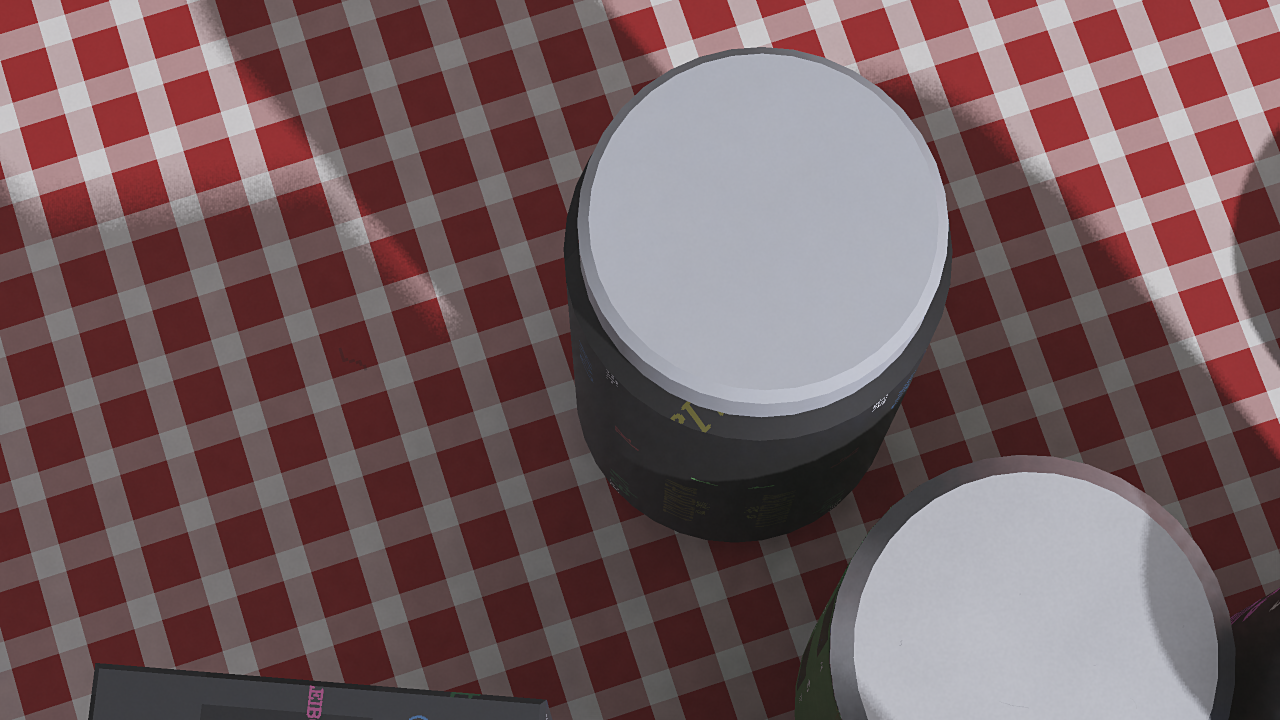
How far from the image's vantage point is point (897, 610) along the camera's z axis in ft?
1.555

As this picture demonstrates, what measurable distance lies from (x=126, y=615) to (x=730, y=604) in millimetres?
135

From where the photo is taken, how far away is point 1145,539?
477mm

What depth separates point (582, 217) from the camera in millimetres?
461

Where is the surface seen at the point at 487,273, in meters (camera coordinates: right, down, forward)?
(-0.035, -0.020, 0.602)

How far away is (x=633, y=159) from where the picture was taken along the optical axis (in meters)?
0.462

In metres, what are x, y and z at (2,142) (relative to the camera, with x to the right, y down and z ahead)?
(-0.148, -0.051, 0.609)

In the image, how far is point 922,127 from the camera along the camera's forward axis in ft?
2.003

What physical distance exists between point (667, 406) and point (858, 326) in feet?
0.129

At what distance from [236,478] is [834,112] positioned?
0.628ft

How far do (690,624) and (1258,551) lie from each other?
0.423 ft

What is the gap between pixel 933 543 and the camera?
1.564 feet

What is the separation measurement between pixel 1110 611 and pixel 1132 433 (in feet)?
0.414

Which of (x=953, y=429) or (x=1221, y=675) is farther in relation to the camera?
(x=953, y=429)

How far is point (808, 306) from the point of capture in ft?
1.498

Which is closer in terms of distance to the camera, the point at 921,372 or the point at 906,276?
the point at 906,276

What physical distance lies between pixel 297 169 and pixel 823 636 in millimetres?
187

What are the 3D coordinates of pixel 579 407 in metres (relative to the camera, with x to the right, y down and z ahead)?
(-0.013, 0.010, 0.569)

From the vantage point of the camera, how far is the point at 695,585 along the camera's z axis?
58.6cm

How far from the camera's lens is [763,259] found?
458 millimetres
